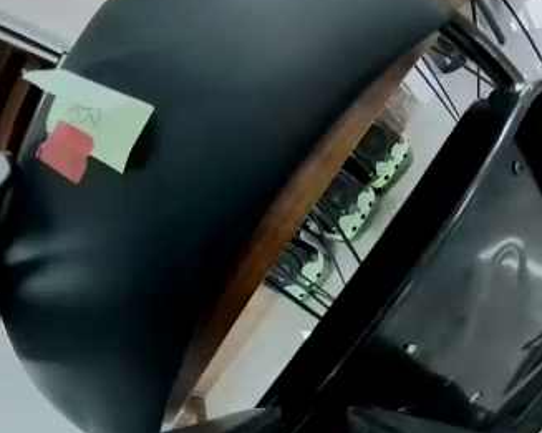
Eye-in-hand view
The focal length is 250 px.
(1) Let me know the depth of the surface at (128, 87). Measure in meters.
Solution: 0.14m
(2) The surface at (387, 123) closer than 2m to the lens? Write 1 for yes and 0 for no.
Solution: 1
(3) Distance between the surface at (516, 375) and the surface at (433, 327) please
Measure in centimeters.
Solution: 20cm
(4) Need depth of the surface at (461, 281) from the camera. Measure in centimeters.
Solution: 12cm
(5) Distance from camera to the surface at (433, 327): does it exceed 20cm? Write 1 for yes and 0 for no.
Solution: 0
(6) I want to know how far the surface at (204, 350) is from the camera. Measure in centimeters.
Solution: 18cm
